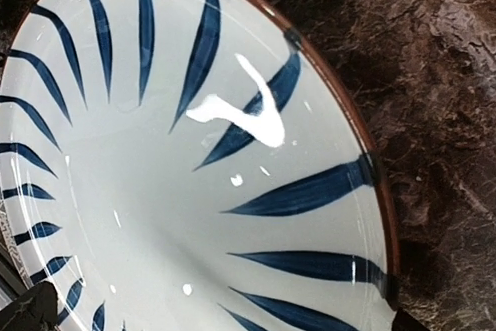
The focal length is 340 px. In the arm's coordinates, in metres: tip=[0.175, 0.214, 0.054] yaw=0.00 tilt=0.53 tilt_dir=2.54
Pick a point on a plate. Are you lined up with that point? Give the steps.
Plate: pixel (187, 178)
Going straight down, the gripper lands at: (242, 261)
Offset right in the image ≈ -0.023 m
Offset up in the image ≈ 0.030 m
Image right, in the arm's axes = (cos(yaw), sin(yaw)) = (cos(0.00), sin(0.00)) = (1.000, 0.000)
Image up, in the arm's axes = (-sin(yaw), cos(yaw)) = (0.000, 1.000)
Move = offset right * image right + offset up * image up = -0.023 * (1.000, 0.000) + 0.030 * (0.000, 1.000) = (-0.023, 0.030) m
Goal = tip + move = (0.175, 0.214) + (-0.023, 0.030) = (0.152, 0.244) m
Distance to move = sqrt((-0.023)^2 + 0.030^2) = 0.038 m
Lined up (within 0.02 m)? 0.038 >= 0.02, so no
